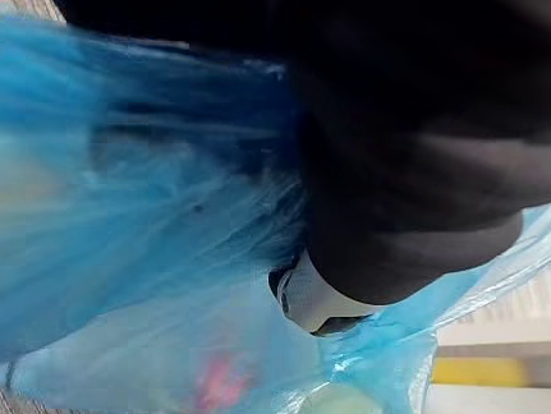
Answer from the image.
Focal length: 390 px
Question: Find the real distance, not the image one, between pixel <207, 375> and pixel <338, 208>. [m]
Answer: About 0.08 m apart.

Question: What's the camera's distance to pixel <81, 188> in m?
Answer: Roughly 0.08 m.

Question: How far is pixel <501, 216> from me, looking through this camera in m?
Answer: Looks like 0.06 m.

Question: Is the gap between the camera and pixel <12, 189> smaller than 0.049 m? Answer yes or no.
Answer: no

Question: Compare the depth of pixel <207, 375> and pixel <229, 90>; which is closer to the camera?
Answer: Pixel <229, 90>.

